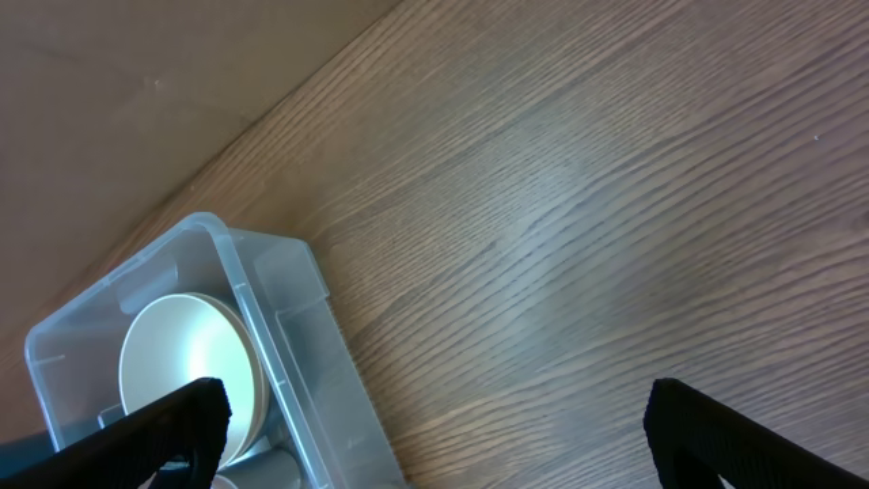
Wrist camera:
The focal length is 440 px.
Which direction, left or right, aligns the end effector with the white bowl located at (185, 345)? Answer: left
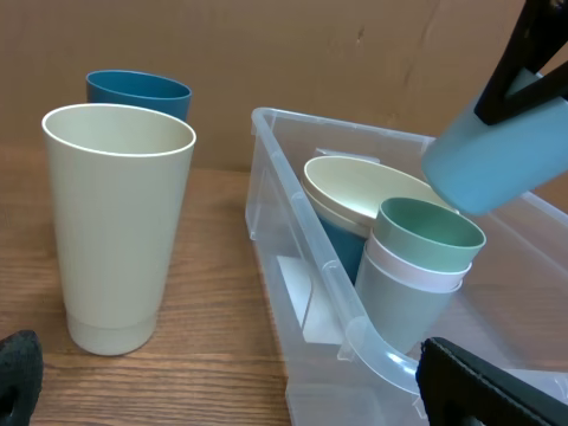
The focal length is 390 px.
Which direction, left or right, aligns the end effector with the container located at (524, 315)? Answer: right
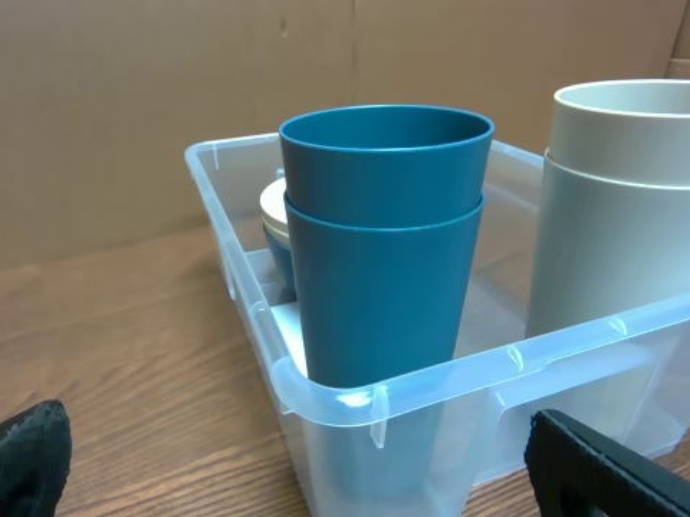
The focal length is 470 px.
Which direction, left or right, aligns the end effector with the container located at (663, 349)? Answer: right
